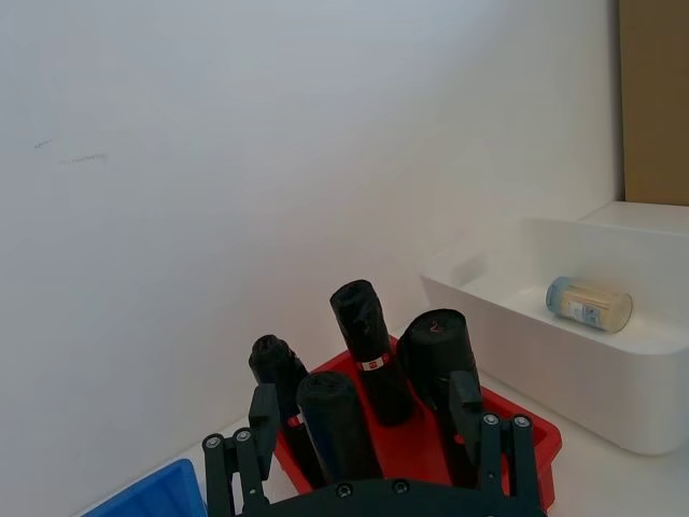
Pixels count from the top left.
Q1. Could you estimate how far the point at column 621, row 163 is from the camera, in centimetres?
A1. around 83.1 centimetres

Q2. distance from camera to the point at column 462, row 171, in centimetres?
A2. around 64.6 centimetres

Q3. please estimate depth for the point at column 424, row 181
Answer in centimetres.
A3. around 61.6 centimetres

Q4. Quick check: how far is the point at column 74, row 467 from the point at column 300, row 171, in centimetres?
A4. around 41.5 centimetres

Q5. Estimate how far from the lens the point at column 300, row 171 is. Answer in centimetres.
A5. around 52.4 centimetres

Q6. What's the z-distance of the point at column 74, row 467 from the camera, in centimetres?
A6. around 45.5 centimetres

